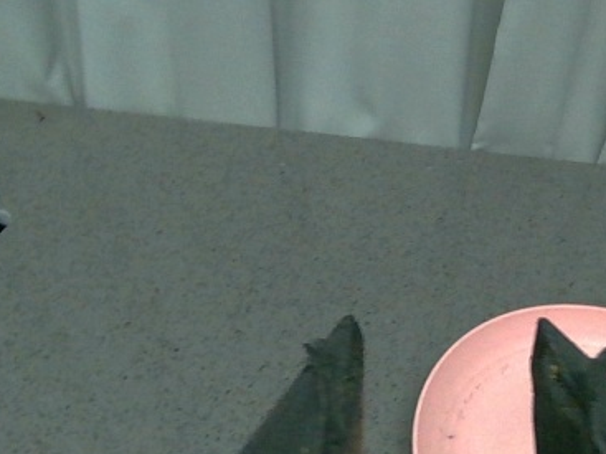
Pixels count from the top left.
Can you tell how far the point at column 245, row 416 is from the camera? Roughly is fine. Write numbers in words.
=> Forty-one centimetres.
If I drew a straight line from the point at column 132, row 113 to the point at column 258, row 126, how long would it be? Roughly is fine. Write numbers in words.
=> Fourteen centimetres.
Depth of the point at column 600, row 388 from the viewer? Roughly is fine. Write numbers in words.
=> Eight centimetres.
Find the depth of the point at column 378, row 68. Roughly is fine. Write numbers in words.
=> Sixty-three centimetres.
Am I right that the point at column 142, row 436 is closer to the camera than the point at column 258, row 126, or not? Return a boolean.
=> True
